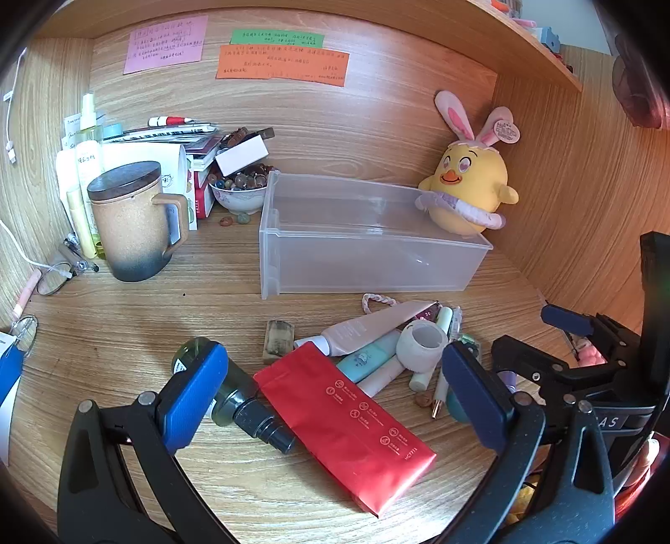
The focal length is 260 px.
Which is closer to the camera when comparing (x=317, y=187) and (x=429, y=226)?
(x=317, y=187)

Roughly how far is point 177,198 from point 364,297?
0.697 feet

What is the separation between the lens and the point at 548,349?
23.9cm

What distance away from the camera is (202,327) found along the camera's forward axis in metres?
0.21

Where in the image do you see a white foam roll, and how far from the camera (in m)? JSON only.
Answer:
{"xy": [421, 343], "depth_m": 0.193}

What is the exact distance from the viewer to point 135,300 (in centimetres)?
20.8

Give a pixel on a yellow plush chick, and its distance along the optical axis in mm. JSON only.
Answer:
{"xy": [469, 184], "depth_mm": 360}

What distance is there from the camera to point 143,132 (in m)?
0.24

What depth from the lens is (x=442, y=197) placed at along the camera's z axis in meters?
0.38

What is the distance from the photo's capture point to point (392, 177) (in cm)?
47.7

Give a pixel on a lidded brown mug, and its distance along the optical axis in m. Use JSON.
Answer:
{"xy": [130, 222], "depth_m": 0.186}

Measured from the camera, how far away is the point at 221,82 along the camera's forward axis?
0.29 metres

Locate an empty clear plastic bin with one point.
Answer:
(369, 247)

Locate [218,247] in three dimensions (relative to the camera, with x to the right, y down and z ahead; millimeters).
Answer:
(-148, -30, 303)

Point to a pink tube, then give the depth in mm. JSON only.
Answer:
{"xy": [377, 327], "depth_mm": 223}

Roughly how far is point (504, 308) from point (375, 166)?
0.33 m

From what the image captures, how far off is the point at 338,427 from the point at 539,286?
16.26 inches

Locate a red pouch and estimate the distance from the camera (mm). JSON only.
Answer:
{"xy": [348, 423], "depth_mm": 141}

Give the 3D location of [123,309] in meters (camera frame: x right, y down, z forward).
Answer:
(-0.216, 0.040, 0.195)

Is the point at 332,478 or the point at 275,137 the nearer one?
the point at 332,478

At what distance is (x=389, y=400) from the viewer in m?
0.18

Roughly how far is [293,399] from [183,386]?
10.0 centimetres

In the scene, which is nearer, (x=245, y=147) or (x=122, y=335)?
(x=122, y=335)
